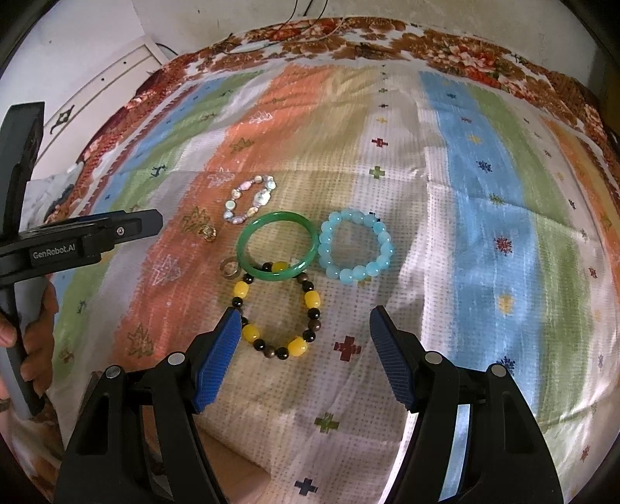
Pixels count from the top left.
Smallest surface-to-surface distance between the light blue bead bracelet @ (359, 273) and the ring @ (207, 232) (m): 0.110
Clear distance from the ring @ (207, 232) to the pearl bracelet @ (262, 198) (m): 0.015
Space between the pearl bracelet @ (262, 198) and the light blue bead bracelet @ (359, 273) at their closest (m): 0.067
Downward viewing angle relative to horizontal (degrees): 61
